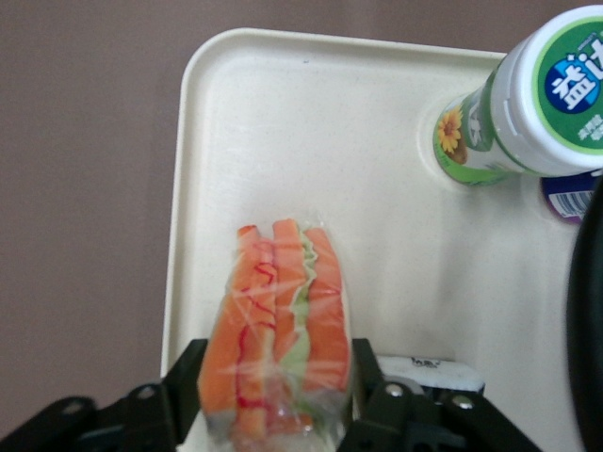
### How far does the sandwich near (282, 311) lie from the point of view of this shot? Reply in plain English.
The depth of the sandwich near (282, 311) is 13.0 centimetres.

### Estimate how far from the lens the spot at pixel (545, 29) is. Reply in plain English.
The distance between the lens and the spot at pixel (545, 29) is 11.7 centimetres.

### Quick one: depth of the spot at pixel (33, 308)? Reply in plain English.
The distance between the lens and the spot at pixel (33, 308) is 20.0 centimetres.

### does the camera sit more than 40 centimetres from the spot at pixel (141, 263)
No

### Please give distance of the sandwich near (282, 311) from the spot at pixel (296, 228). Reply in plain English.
The vector from the sandwich near (282, 311) to the spot at pixel (296, 228) has a length of 4.6 centimetres.

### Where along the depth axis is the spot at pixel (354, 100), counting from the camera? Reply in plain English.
The distance between the lens and the spot at pixel (354, 100) is 19.9 centimetres.

